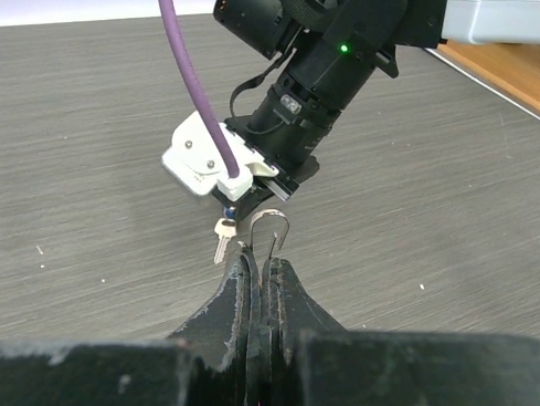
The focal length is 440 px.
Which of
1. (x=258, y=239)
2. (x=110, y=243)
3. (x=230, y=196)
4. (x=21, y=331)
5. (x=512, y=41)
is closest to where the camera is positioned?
(x=512, y=41)

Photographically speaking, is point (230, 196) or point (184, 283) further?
point (184, 283)

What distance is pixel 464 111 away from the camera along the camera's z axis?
2.053 feet

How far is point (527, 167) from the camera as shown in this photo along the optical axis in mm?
572

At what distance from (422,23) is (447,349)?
25.9cm

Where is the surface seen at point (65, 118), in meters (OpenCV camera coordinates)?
(-0.231, -0.095, 0.491)

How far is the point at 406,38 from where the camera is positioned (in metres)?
0.26

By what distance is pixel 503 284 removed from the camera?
1.465 feet

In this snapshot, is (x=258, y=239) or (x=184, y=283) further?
(x=258, y=239)

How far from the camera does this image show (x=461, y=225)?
0.49 meters

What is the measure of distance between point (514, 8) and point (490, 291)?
29.9 cm

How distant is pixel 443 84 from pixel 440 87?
0.54 inches

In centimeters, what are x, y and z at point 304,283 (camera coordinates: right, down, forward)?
(3.3, 7.7, 41.2)

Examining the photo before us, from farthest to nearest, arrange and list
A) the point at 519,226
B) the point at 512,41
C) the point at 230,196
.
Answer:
the point at 519,226 > the point at 230,196 > the point at 512,41

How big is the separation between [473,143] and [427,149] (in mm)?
77

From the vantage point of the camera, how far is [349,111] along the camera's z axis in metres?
0.58

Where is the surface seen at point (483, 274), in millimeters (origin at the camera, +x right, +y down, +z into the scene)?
(224, 75, 449)

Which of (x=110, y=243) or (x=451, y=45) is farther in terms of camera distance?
(x=451, y=45)

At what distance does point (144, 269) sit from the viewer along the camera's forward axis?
0.40m

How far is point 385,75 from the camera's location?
2.116ft

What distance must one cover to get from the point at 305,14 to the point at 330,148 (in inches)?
10.16

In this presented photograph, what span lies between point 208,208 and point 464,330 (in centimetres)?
27.7

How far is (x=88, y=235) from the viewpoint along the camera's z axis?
40.7 cm
